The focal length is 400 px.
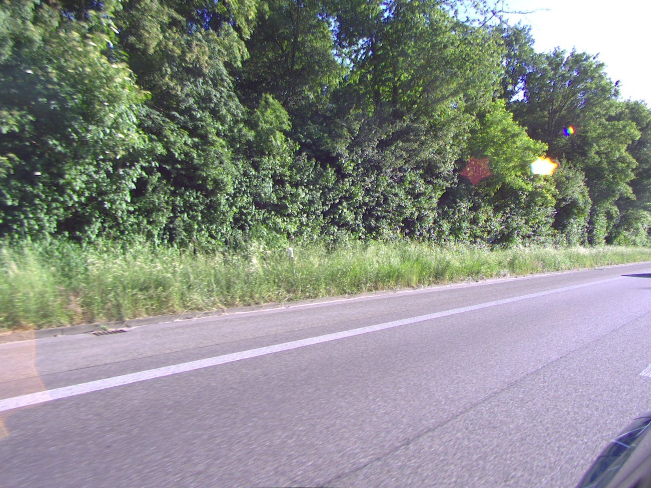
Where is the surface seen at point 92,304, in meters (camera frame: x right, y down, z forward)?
(-4.10, 1.03, 6.87)

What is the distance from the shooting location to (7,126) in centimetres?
874

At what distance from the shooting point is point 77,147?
30.9ft

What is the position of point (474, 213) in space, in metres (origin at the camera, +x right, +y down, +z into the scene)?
(8.30, -1.63, 23.13)

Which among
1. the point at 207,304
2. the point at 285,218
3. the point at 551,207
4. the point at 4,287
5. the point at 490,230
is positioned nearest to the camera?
the point at 4,287

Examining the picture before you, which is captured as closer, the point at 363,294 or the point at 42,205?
the point at 42,205

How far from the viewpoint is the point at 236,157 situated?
13.6 meters

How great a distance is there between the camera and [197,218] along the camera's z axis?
12.2 metres

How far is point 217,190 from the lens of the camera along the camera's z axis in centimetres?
1246

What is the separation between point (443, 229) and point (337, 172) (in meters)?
7.30

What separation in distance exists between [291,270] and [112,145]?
5.29m

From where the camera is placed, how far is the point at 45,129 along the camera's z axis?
9.33m

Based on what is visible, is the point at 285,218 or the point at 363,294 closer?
the point at 363,294

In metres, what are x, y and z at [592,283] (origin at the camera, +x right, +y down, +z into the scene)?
(9.63, 1.37, 15.29)

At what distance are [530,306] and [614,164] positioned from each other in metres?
39.1

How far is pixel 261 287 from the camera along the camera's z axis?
30.8 ft

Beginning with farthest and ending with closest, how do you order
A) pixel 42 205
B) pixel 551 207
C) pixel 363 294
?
pixel 551 207, pixel 363 294, pixel 42 205

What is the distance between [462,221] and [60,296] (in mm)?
19948

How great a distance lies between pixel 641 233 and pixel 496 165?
4105cm

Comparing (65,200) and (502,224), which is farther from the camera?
(502,224)

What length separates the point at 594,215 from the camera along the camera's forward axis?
125ft

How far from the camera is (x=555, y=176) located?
2819cm

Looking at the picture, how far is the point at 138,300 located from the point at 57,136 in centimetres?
496
